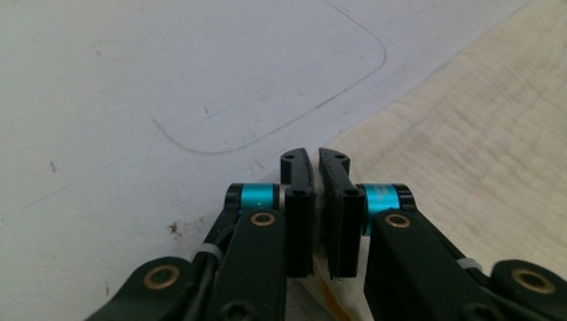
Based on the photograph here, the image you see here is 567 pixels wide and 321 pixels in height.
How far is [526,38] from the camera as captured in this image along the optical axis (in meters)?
0.211

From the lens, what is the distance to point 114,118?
5.24 inches

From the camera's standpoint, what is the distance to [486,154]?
0.145 m

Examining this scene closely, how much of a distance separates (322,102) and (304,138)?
27 mm

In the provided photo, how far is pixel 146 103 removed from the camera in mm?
140

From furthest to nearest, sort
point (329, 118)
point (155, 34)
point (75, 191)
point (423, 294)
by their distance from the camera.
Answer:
point (155, 34) > point (329, 118) > point (75, 191) > point (423, 294)

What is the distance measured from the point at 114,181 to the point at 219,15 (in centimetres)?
12.7

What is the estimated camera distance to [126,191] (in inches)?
4.50

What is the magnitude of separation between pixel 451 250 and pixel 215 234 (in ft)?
0.184

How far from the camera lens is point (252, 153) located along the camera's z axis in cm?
13.0

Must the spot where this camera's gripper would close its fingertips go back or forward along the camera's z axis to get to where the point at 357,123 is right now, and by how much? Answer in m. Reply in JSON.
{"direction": "forward", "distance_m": 0.034}

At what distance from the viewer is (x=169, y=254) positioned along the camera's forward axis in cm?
10.3

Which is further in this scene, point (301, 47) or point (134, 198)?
point (301, 47)

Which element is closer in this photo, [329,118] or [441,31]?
[329,118]

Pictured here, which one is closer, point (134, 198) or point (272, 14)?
point (134, 198)

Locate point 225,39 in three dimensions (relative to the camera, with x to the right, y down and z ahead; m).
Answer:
(-0.035, -0.073, 0.173)

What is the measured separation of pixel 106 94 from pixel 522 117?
0.731ft

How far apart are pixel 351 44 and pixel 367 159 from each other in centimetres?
8.9

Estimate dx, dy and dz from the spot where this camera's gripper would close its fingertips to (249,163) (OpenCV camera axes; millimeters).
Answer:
(-25, -6, 14)

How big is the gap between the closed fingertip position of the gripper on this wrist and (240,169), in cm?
3.1

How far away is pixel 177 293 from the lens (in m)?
0.052

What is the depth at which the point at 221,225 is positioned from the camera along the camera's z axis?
7.7 cm

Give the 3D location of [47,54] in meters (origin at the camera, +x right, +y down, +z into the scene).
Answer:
(-0.124, -0.056, 0.151)

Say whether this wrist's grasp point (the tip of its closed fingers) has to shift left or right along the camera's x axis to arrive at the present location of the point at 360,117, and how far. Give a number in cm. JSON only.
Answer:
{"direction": "right", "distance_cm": 3.0}

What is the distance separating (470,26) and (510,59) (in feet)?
0.130

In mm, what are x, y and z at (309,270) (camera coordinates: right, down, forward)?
(7, 30, 80)

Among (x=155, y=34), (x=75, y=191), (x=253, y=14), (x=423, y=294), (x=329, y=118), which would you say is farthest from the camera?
(x=253, y=14)
